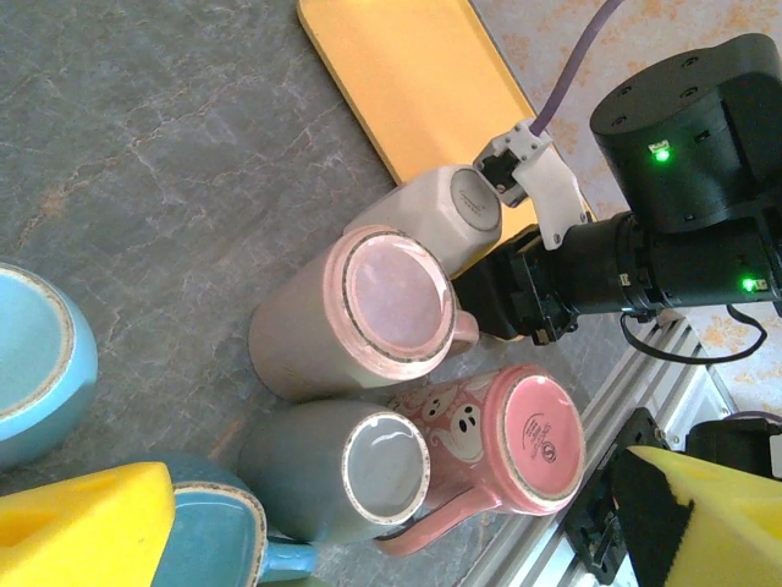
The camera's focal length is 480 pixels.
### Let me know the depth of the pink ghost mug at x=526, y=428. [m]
About 0.277 m.

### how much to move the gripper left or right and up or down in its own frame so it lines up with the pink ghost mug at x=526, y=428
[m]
Right by 0.078 m and down by 0.118 m.

